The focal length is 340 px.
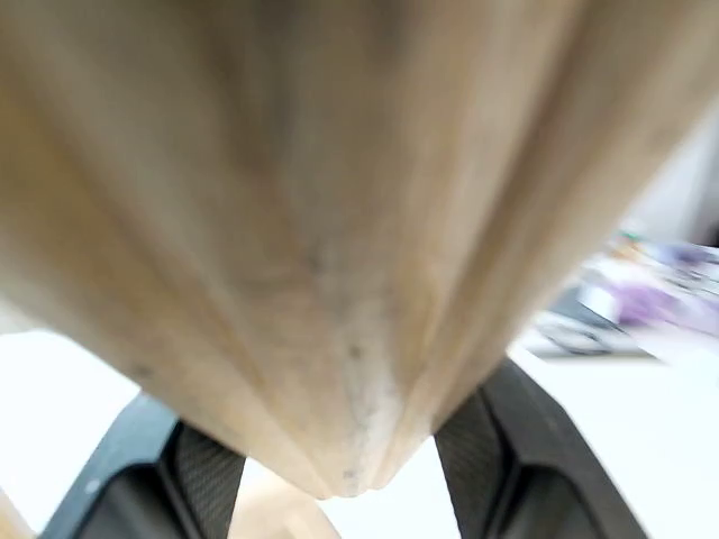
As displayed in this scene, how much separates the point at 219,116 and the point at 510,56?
0.100 feet

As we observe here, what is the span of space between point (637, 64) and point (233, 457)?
0.296ft

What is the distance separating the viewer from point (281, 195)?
0.128 feet

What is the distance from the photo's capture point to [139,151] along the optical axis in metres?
0.037

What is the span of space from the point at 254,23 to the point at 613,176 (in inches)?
1.79

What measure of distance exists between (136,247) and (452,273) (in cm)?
4.1

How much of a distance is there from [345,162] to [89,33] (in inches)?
1.10

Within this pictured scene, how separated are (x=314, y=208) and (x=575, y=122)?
0.032m

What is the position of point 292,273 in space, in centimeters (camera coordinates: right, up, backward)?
(-0.7, 0.2, -4.4)

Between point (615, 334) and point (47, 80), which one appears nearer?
point (47, 80)

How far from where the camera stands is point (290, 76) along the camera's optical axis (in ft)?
0.112

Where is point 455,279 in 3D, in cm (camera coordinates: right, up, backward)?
(1.5, 0.1, -4.8)

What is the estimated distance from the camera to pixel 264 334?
0.050 meters

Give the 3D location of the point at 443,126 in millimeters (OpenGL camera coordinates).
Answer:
(10, 18, -37)

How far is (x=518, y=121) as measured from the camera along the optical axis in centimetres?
3.8

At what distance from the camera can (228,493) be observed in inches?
2.85

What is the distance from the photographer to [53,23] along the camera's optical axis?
0.033 m

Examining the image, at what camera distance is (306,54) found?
33 millimetres

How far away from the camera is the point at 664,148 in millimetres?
43

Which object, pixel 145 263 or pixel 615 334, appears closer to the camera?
pixel 145 263

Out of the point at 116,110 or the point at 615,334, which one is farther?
the point at 615,334
